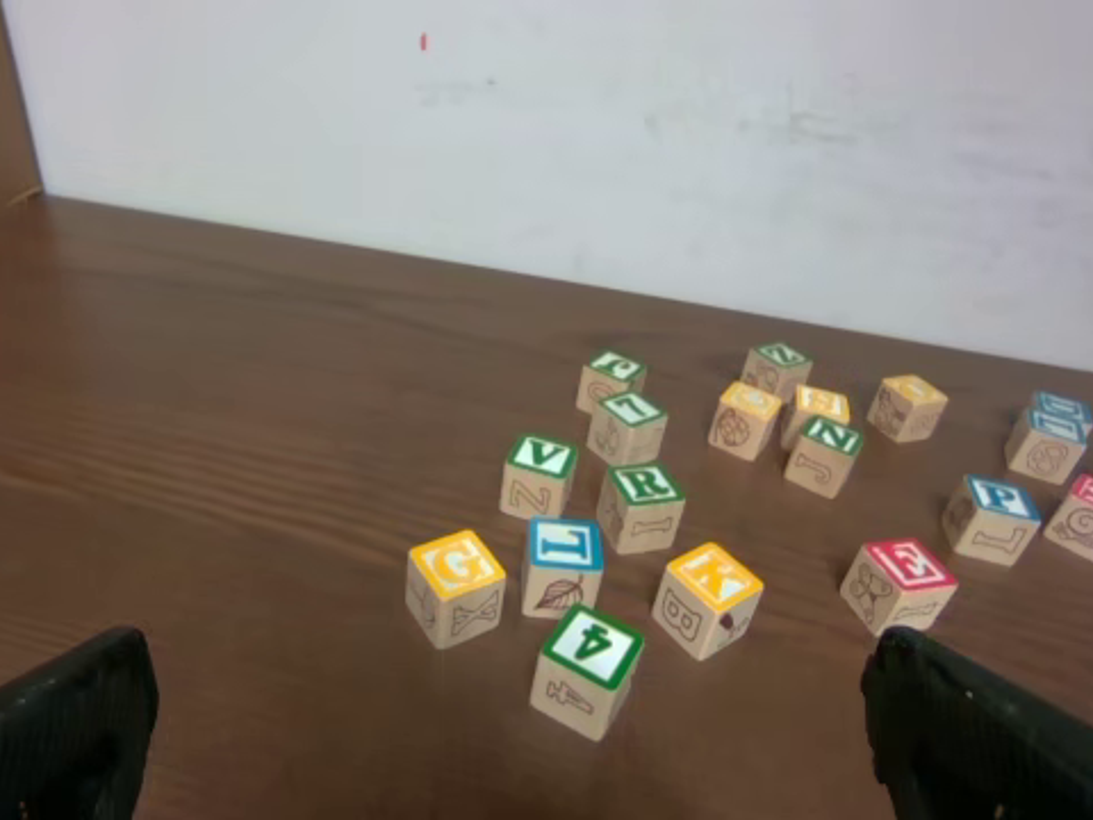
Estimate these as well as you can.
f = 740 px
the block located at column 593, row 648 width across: 3.3 centimetres
